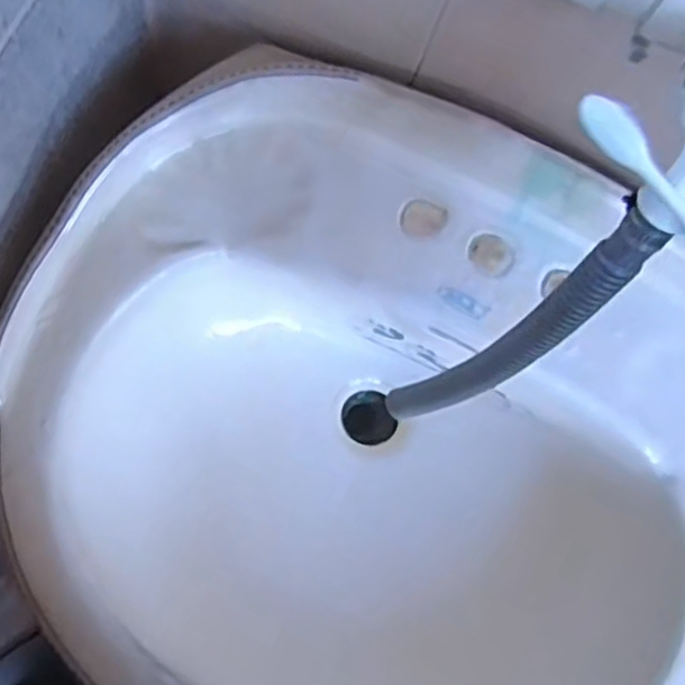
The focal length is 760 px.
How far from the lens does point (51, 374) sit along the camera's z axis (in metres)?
0.499

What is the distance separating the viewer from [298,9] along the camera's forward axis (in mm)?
518

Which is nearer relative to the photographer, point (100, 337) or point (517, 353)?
point (517, 353)

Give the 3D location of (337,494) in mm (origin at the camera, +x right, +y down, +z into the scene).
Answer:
(-6, 132, 669)

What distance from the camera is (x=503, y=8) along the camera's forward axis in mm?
429

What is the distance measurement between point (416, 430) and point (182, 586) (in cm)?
24.0

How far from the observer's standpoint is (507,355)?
0.400 metres

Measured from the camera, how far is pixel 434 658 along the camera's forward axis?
0.611m

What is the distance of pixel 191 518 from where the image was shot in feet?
2.109

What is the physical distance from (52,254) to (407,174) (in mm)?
248

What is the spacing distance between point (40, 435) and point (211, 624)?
0.830ft

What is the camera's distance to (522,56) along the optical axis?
45.6cm

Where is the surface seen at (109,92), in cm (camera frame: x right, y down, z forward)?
(-18.2, -19.5, 57.6)

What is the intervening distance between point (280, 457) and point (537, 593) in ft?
0.742

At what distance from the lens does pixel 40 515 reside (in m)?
0.486

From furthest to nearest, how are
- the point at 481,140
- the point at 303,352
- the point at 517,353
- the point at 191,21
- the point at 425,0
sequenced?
the point at 303,352
the point at 191,21
the point at 481,140
the point at 425,0
the point at 517,353

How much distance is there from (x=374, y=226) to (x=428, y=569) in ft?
0.940

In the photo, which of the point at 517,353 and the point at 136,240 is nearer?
the point at 517,353

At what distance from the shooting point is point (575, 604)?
1.872 ft

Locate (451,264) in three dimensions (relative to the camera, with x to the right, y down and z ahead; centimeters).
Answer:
(7.3, -5.4, 54.0)

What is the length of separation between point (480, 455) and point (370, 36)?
0.333 meters

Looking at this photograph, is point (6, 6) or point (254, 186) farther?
point (254, 186)

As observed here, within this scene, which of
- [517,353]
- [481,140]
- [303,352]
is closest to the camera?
[517,353]
